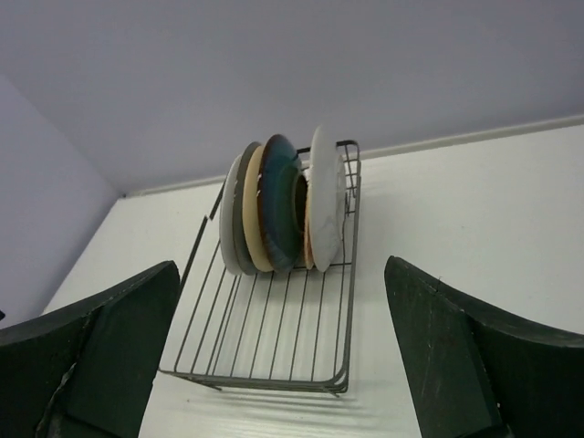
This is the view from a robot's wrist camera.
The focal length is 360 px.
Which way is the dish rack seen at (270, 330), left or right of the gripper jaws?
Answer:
left
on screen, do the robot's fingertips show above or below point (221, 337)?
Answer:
above
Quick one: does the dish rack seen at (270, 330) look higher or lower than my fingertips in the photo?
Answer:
lower
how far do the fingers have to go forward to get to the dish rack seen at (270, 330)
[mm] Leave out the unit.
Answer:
139
